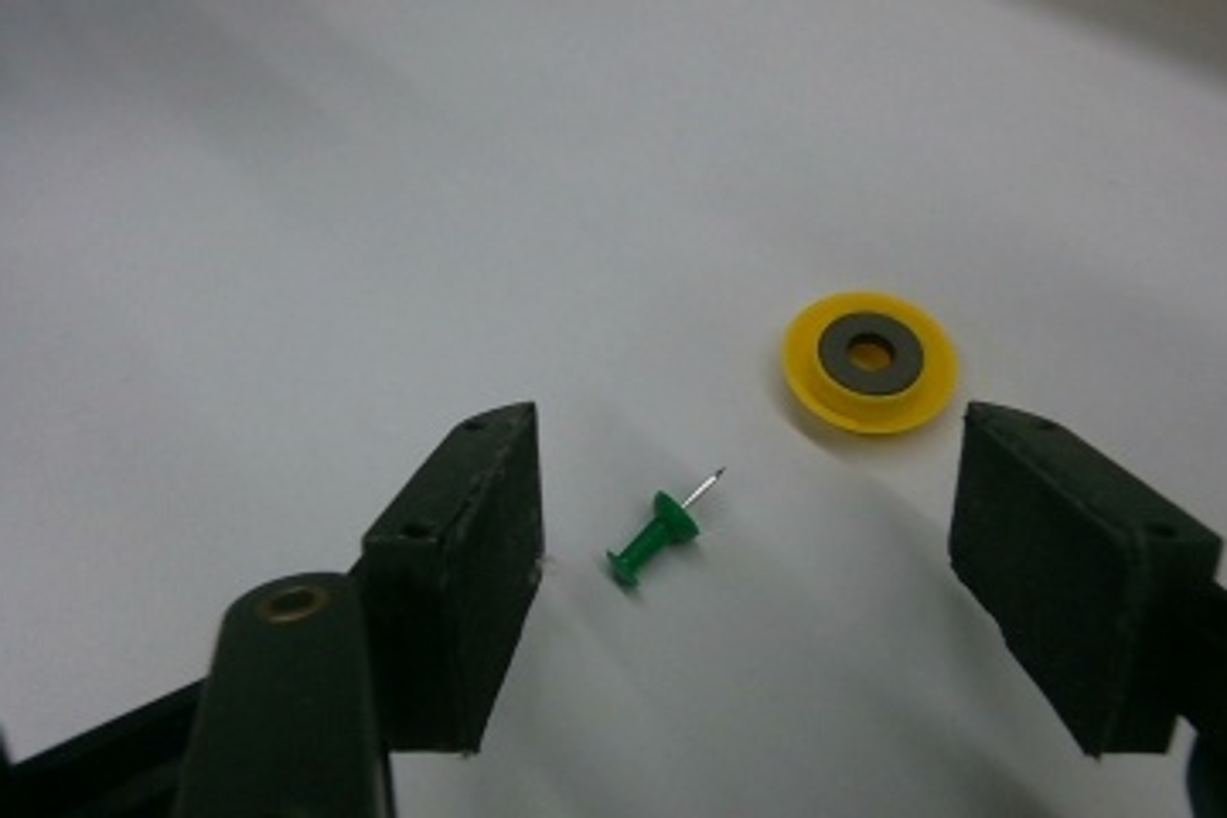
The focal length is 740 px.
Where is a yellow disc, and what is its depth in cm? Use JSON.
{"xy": [867, 356], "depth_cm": 12.7}
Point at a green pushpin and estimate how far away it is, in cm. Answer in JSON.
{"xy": [673, 529], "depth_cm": 11.2}
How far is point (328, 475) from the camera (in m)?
0.12
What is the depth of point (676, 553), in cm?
11.3
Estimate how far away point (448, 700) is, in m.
0.06
